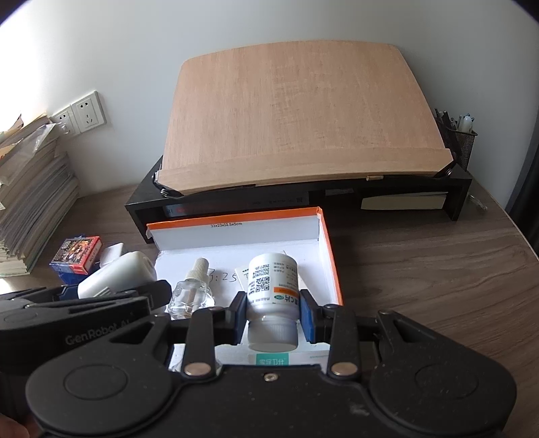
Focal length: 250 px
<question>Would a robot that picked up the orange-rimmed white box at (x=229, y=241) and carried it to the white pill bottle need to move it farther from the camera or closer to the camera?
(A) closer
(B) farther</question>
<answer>A</answer>
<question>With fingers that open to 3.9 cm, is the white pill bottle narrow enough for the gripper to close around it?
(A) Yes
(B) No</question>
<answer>A</answer>
